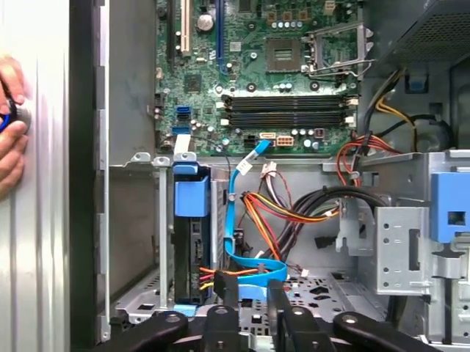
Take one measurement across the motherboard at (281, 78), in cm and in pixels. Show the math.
Actual span ~ 24.1 cm
Endpoints: (156, 78), (358, 78)
Apparent span = 358 - 156 = 202 px
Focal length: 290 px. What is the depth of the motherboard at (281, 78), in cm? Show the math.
Depth = focal length * actual span / apparent span = 290 * 24.1 / 202 = 34.6 cm
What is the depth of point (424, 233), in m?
0.194
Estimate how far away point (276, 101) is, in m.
0.342
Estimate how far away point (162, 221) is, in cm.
22.0
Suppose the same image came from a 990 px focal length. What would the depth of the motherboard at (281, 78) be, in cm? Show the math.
Depth = focal length * actual span / apparent span = 990 * 24.1 / 202 = 118.1 cm
